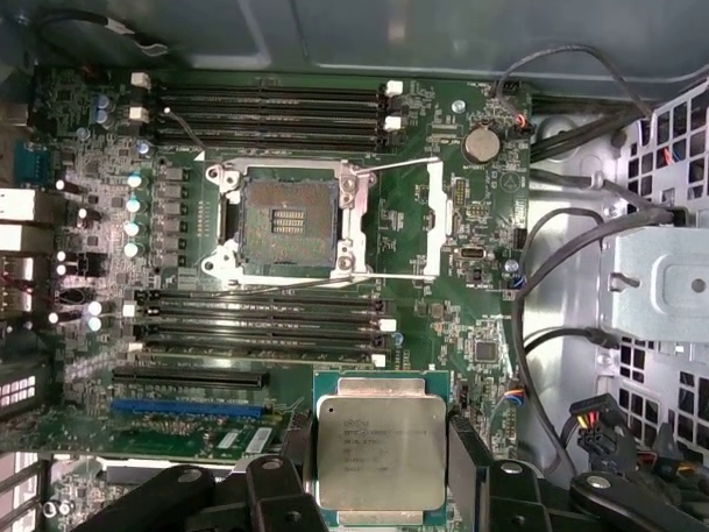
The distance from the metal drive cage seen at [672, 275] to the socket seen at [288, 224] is 20 cm.
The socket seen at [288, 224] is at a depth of 28 cm.
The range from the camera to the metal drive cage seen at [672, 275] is 19 cm.
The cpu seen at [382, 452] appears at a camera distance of 15 cm.
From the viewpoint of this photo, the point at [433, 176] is 23 cm away.
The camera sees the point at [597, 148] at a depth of 29 cm.
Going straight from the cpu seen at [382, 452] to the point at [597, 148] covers 25 cm.
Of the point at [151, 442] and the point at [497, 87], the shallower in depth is the point at [151, 442].
